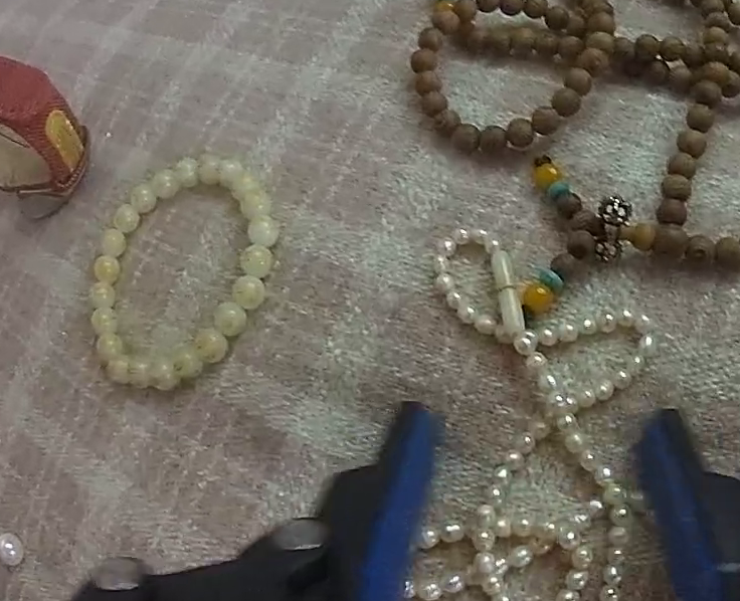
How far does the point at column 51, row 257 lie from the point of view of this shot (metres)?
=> 0.173
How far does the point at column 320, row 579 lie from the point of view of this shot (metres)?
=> 0.081
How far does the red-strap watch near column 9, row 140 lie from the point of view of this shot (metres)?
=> 0.153
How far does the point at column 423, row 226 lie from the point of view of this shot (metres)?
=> 0.138
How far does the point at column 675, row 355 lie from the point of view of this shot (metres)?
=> 0.112
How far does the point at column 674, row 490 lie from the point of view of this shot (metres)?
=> 0.085
